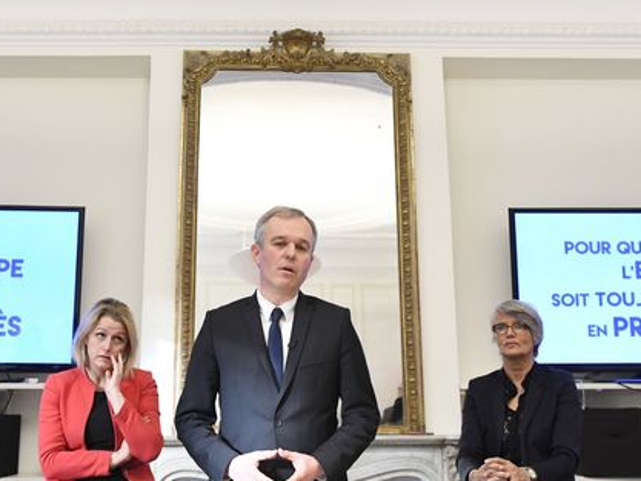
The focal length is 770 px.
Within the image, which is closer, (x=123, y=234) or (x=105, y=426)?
(x=105, y=426)

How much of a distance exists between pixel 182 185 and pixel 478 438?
1927 millimetres

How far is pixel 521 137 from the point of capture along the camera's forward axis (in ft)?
14.0

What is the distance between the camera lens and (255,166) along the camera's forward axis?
3.85m

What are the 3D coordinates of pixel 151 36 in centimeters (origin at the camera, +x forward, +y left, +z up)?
(393, 87, 106)

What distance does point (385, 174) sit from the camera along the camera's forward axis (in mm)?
3875

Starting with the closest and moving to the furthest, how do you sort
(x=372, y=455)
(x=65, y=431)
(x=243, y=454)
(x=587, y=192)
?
(x=243, y=454) < (x=65, y=431) < (x=372, y=455) < (x=587, y=192)

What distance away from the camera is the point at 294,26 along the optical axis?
398cm

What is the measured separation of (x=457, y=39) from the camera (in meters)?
4.03

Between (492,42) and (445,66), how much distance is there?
27 cm

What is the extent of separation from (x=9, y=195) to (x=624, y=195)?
130 inches

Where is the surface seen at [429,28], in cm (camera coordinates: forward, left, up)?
(401, -57, 111)

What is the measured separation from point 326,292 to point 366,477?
34.5 inches

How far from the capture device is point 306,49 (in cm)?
393

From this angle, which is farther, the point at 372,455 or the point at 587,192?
the point at 587,192

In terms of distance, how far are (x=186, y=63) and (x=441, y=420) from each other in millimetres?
2169

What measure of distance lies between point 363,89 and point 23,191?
6.18ft

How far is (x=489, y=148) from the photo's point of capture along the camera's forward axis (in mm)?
4223

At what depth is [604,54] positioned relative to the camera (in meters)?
4.09

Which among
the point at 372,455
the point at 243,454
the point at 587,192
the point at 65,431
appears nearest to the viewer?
the point at 243,454

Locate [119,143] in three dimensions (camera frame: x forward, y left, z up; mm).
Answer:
(4117, 1092, 525)

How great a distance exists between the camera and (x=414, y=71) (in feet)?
13.1

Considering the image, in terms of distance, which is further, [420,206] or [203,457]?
[420,206]
